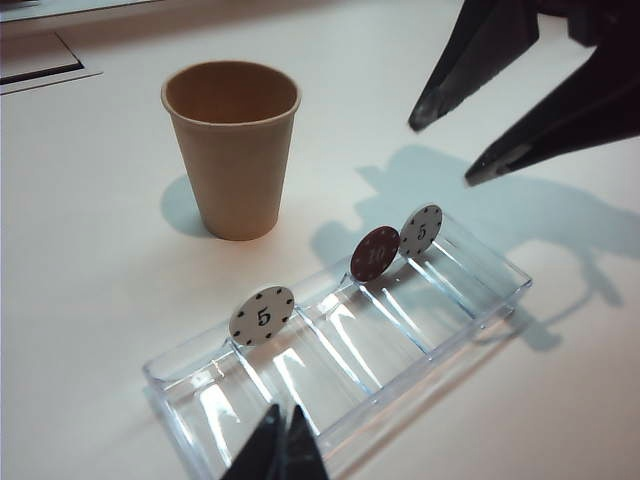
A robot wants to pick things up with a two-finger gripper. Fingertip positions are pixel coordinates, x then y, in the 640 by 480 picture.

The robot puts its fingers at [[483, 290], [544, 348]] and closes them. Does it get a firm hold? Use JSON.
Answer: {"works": false, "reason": "off_balance"}

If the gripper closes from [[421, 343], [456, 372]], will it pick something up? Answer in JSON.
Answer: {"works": true}

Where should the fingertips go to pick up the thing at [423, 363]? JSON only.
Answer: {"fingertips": [[417, 340], [454, 378]]}

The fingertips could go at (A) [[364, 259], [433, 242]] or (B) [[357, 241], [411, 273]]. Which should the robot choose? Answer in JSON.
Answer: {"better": "B", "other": "too_narrow"}

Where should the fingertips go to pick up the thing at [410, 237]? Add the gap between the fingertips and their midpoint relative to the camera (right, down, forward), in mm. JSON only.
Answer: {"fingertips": [[355, 239], [430, 268]], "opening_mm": 50, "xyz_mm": [40, 8, 285]}

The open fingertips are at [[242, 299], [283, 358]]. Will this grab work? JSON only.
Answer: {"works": true}

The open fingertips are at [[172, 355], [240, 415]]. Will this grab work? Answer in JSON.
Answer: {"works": false, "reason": "misses"}

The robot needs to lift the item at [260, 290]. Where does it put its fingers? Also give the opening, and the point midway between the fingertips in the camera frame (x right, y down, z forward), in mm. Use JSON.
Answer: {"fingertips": [[228, 304], [296, 351]], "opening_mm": 47, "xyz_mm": [-36, 46, 241]}

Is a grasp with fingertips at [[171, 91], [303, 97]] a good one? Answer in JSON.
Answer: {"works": false, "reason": "slips"}

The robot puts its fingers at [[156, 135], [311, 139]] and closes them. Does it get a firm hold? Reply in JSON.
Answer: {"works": true}

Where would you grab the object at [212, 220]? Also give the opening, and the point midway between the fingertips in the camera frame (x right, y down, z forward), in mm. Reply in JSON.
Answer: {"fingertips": [[155, 135], [311, 136]], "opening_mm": 90, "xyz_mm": [-55, -62, 269]}

